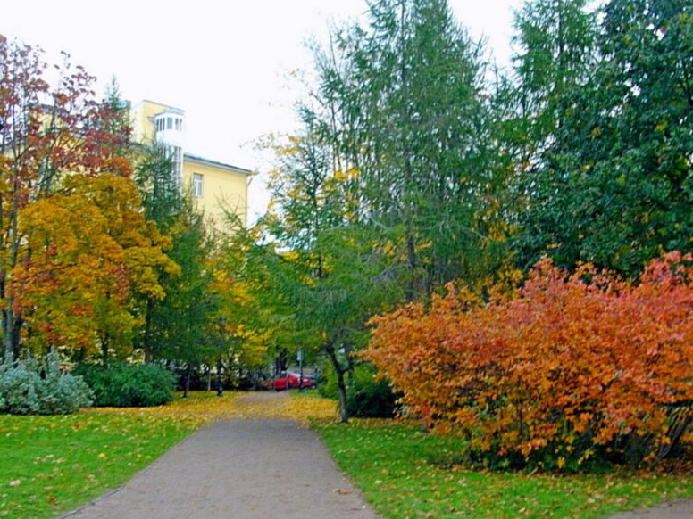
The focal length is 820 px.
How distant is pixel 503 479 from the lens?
1098 cm

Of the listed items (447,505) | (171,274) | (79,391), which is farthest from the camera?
(171,274)

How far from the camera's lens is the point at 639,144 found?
53.7ft

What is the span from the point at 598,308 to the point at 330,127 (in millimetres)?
12983

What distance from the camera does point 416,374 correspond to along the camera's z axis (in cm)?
1190

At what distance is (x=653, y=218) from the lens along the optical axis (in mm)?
15927

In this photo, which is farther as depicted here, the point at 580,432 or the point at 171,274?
the point at 171,274

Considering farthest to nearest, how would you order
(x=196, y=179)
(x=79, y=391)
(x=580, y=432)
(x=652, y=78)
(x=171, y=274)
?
(x=196, y=179), (x=171, y=274), (x=79, y=391), (x=652, y=78), (x=580, y=432)

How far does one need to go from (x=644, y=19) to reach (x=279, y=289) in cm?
1044

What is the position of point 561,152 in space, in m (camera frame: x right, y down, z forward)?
(4.85, -2.43, 18.49)

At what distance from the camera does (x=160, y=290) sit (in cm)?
3086

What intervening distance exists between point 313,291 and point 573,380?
10424 millimetres

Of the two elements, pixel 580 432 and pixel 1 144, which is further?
pixel 1 144

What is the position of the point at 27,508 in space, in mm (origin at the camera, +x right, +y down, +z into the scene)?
(-3605, 2822, 9321)

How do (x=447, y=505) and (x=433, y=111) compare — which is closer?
(x=447, y=505)

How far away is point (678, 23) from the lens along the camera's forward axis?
15722 mm

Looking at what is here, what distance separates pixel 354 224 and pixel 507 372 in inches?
407

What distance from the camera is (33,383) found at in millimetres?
22579

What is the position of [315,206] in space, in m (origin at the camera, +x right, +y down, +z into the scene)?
(-0.81, -1.40, 21.86)

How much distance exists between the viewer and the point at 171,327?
37194 mm

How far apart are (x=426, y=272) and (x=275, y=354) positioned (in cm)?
1829

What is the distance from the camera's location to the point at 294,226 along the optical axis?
21.8 m

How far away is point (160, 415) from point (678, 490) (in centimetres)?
1812
